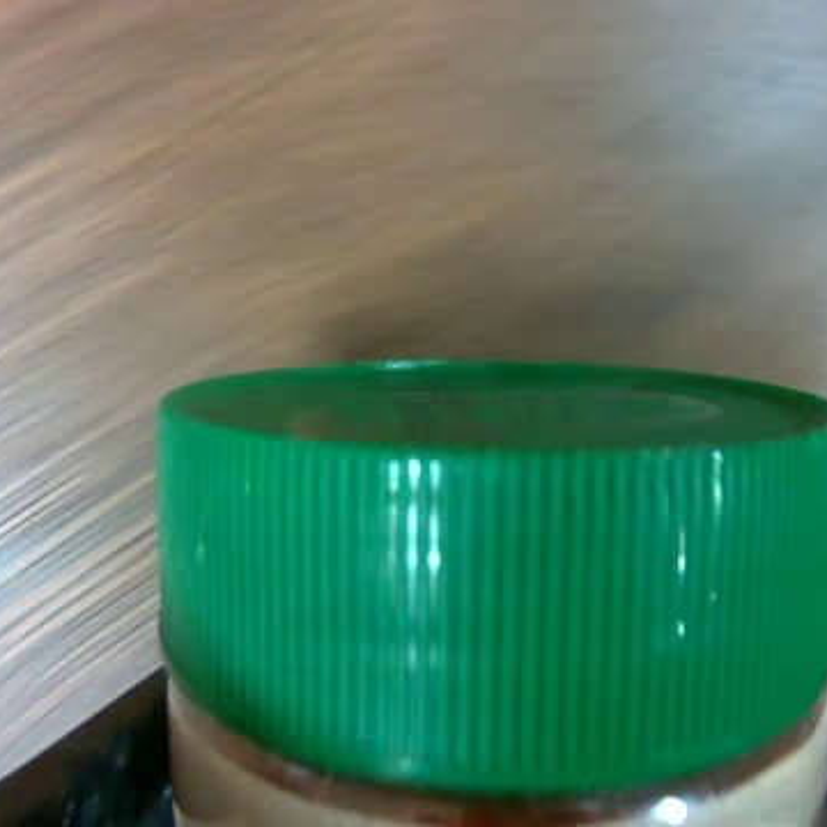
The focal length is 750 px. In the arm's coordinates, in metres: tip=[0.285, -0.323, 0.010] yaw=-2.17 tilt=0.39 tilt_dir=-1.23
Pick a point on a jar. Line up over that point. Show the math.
Jar: at (499, 554)
Spot straight below the gripper: (467, 612)
Offset right in the image ≈ -0.008 m, after correcting for the viewing angle (in raw pixels, the point is right of the landing spot)
Offset up in the image ≈ 0.030 m
Image right, in the arm's axes = (cos(yaw), sin(yaw)) = (cos(-2.17), sin(-2.17)) = (-0.564, -0.826)
Image up, in the arm's axes = (-sin(yaw), cos(yaw)) = (0.826, -0.564)
Move = offset right * image right + offset up * image up = -0.008 * (-0.564, -0.826) + 0.030 * (0.826, -0.564) = (0.029, -0.010) m
Target = tip + move = (0.285, -0.323) + (0.029, -0.010) = (0.314, -0.333) m
Distance to move = sqrt(0.029^2 + (-0.010)^2) = 0.031 m
Lined up before the move (within 0.02 m)? 0.031 >= 0.02, so no
